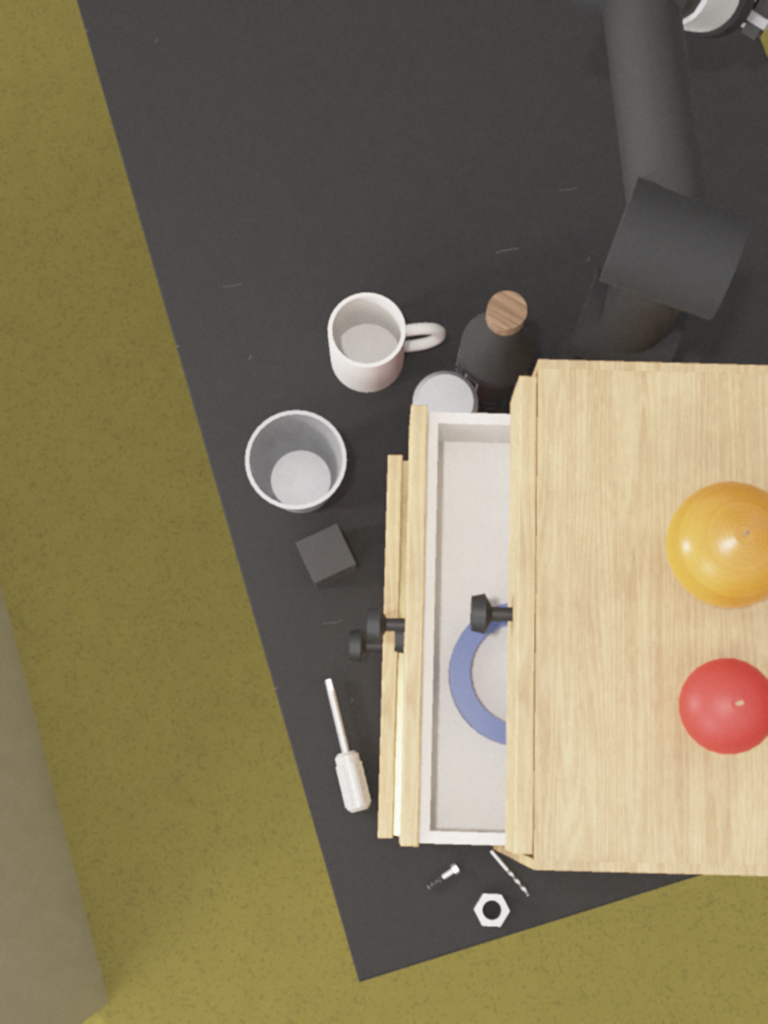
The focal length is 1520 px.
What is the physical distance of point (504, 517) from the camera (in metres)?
1.167

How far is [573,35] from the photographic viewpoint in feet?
4.699

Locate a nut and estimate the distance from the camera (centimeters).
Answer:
[502,913], 127.4 centimeters

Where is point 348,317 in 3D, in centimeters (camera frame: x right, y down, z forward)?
(-3.1, -17.2, 134.1)

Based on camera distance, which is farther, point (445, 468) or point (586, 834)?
point (445, 468)

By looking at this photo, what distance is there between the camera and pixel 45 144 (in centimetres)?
217.9

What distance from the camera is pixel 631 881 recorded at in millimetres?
1293

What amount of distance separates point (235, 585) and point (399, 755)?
0.856 m

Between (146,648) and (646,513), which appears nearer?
(646,513)

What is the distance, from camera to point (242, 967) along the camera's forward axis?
1976mm

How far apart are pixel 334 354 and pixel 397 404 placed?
0.091 metres

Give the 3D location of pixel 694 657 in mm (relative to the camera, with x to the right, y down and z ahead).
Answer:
(200, 94, 981)

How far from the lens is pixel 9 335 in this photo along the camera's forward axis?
6.981 feet

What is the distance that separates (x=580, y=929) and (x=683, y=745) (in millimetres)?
1092

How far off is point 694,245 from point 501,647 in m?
0.344

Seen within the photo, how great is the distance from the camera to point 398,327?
4.350 feet

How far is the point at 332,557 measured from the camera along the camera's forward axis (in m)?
1.303

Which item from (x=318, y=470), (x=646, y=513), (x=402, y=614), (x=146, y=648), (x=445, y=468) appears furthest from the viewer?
(x=146, y=648)

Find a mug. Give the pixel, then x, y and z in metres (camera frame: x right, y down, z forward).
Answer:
(373, 340), at (-0.009, -0.155, 1.374)
